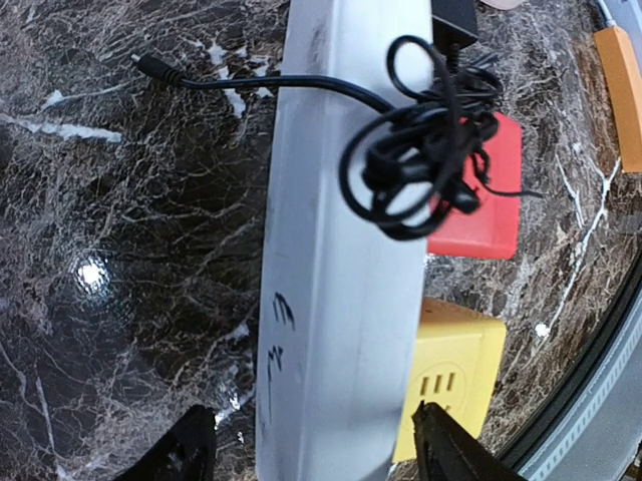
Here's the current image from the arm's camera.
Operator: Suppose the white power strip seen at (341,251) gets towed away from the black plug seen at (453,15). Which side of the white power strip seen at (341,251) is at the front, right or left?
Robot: Left.
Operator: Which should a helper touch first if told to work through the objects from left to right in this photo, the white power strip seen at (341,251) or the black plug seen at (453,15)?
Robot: The white power strip.
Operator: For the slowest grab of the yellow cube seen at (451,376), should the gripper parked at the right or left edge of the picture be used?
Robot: Left.
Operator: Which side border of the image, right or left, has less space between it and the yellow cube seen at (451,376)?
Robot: Right.
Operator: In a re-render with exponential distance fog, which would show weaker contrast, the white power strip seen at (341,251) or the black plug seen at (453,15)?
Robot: The black plug.
